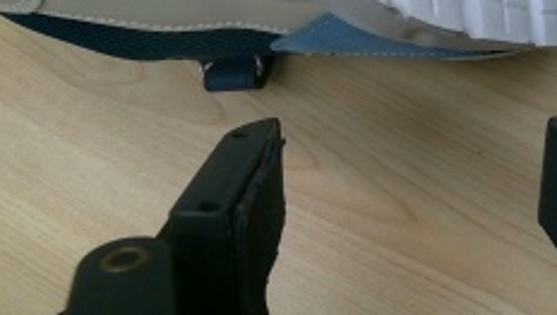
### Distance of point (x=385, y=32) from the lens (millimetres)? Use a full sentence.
Relative to the camera, point (x=385, y=32) sits at a depth of 124 mm.

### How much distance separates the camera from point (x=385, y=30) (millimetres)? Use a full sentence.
The z-distance from the camera to point (x=385, y=30) is 123 mm.

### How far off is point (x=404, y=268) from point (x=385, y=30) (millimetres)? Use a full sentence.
The 3D distance between point (x=385, y=30) and point (x=404, y=268) comes to 92 mm.

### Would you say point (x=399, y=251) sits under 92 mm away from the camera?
no

